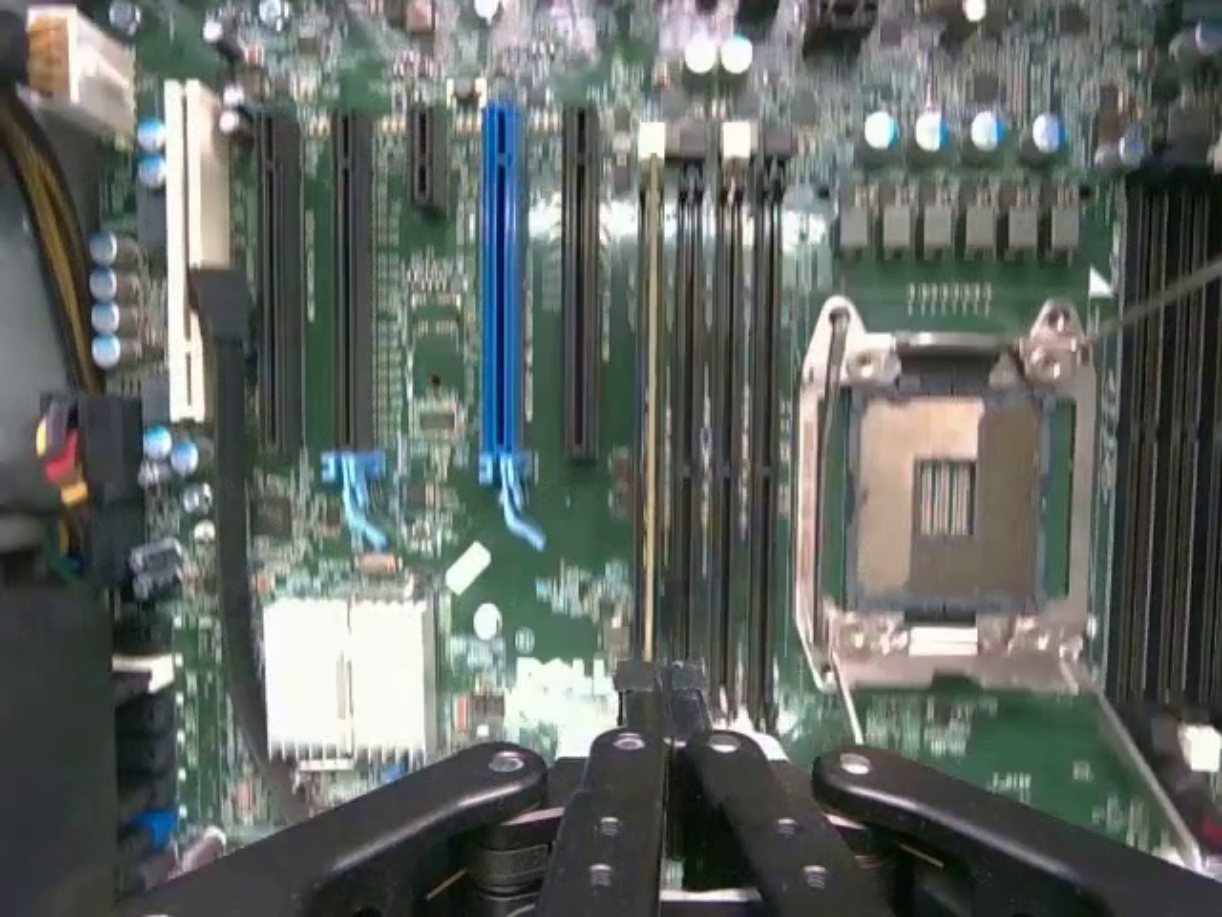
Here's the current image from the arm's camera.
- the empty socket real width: 4.6 centimeters
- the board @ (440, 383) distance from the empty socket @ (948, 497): 13.8 centimeters
